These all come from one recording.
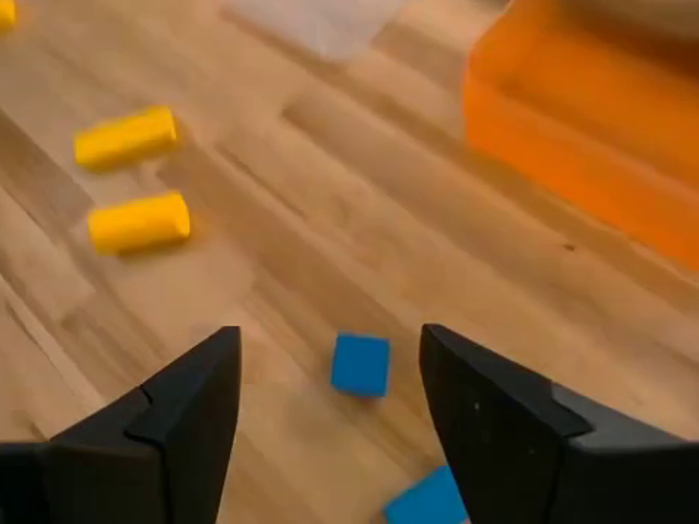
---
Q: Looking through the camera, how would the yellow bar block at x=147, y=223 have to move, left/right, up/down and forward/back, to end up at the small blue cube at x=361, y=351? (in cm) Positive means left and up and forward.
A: -13.3, -7.4, -5.7
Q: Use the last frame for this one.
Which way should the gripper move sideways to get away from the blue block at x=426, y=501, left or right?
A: left
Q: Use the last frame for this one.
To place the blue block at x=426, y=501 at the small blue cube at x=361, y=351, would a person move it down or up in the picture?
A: up
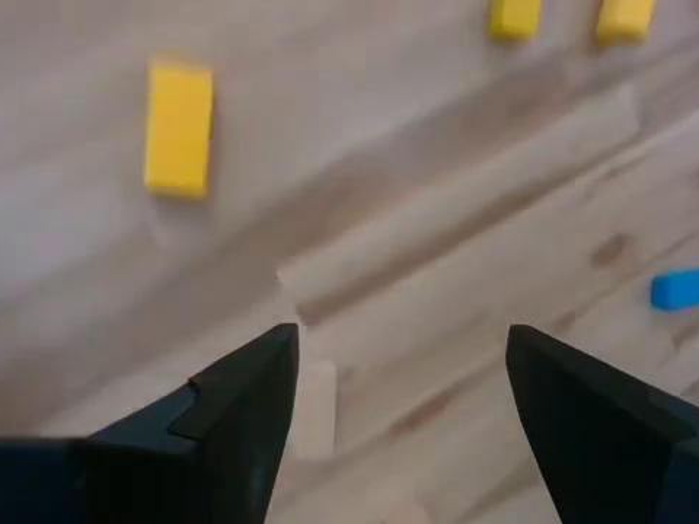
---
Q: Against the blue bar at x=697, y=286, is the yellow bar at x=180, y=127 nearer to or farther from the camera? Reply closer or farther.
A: closer
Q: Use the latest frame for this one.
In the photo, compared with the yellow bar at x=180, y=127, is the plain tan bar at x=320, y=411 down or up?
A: down
